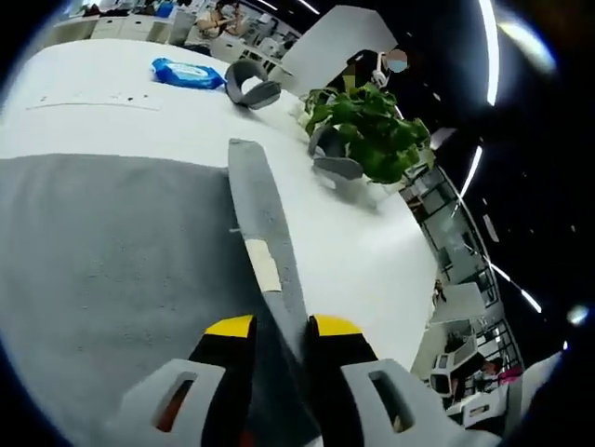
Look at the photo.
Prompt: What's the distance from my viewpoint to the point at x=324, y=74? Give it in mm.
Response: 2217 millimeters

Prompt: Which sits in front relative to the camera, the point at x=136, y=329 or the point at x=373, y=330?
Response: The point at x=136, y=329

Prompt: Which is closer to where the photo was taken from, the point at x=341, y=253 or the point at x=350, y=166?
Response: The point at x=341, y=253

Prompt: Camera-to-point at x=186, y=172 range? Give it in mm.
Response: 199 millimeters

